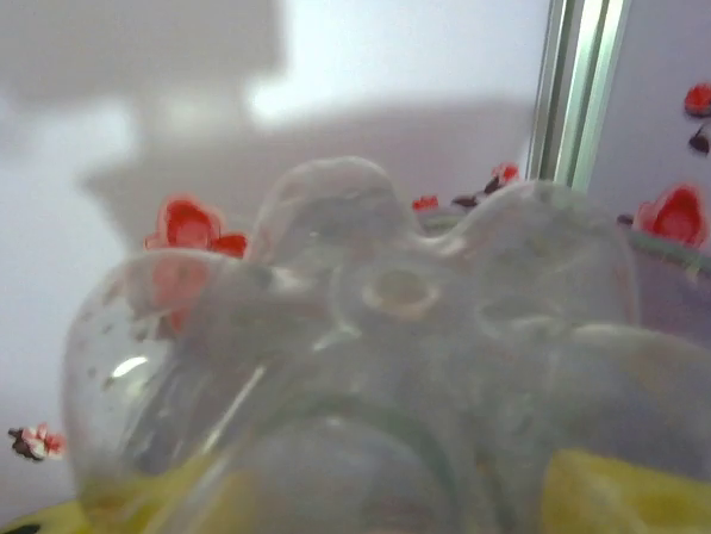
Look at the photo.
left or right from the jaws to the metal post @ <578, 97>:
Right.
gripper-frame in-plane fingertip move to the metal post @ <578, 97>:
Right: 0.134 metres and up: 0.058 metres.
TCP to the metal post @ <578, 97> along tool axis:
0.279 metres.
